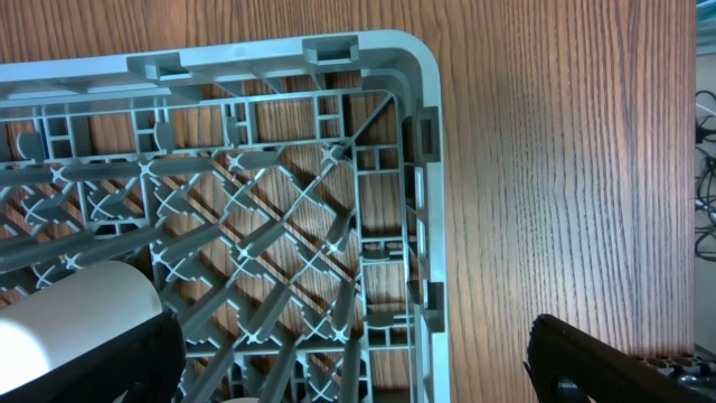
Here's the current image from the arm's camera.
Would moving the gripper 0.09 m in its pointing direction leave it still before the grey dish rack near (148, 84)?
Yep

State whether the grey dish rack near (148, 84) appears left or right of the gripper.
Looks like left.

